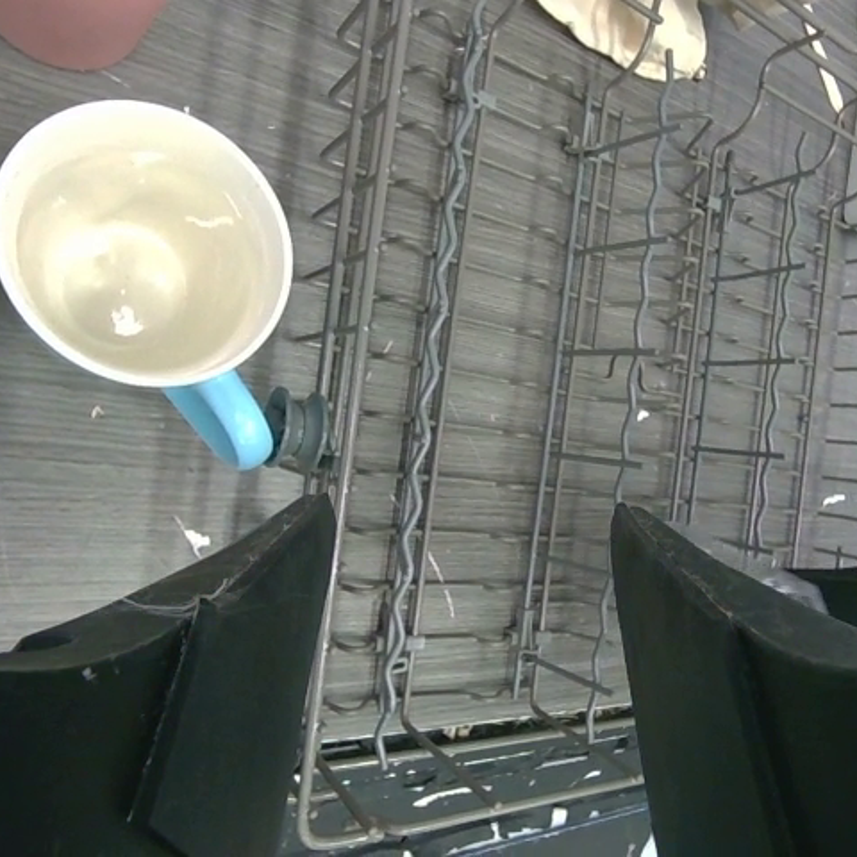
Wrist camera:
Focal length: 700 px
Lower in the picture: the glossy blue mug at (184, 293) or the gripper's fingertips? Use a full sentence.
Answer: The gripper's fingertips are lower in the picture.
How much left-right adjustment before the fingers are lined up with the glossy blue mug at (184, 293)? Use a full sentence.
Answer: Lining my fingers up with the glossy blue mug at (184, 293) takes a sideways move of 12 centimetres to the left.
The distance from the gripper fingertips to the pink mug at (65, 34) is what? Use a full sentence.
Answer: The Euclidean distance from the gripper fingertips to the pink mug at (65, 34) is 23 centimetres.
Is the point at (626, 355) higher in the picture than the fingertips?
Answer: Yes.
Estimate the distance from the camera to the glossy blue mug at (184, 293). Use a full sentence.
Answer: Looking through the camera, the glossy blue mug at (184, 293) is about 29 centimetres away.
